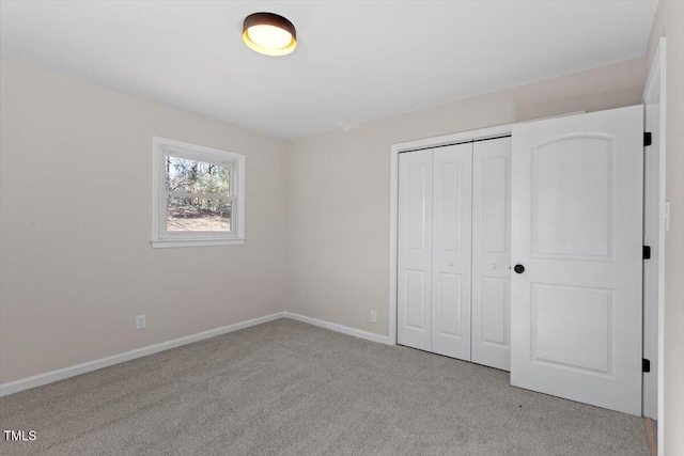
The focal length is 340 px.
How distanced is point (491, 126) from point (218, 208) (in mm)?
3019

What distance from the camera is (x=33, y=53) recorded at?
2391 mm

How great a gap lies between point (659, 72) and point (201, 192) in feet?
12.6

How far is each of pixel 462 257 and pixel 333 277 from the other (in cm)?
160

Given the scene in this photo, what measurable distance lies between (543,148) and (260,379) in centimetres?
283

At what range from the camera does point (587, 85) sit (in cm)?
259

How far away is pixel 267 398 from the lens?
241cm

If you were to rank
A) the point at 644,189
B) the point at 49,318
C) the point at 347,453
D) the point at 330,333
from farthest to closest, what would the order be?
the point at 330,333
the point at 49,318
the point at 644,189
the point at 347,453

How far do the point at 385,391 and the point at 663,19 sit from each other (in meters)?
2.76

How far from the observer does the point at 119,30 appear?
83.2 inches

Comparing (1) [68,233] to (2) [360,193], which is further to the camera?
(2) [360,193]

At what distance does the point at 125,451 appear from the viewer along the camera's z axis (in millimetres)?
1847

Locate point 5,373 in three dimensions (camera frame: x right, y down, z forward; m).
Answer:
(-2.44, 1.06, 2.45)

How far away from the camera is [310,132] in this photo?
434 centimetres

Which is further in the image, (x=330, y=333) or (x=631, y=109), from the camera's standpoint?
(x=330, y=333)

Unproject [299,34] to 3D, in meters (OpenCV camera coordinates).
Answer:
(-0.27, -1.24, 2.16)

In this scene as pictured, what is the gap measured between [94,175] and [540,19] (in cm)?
352

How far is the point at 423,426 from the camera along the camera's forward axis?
2.09m

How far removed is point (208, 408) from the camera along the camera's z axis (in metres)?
2.28

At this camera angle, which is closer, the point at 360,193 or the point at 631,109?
the point at 631,109

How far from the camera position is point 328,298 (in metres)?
4.19

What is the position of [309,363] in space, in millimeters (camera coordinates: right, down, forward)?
(-296, 1231, 3053)

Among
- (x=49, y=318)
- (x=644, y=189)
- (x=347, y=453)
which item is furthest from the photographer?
(x=49, y=318)
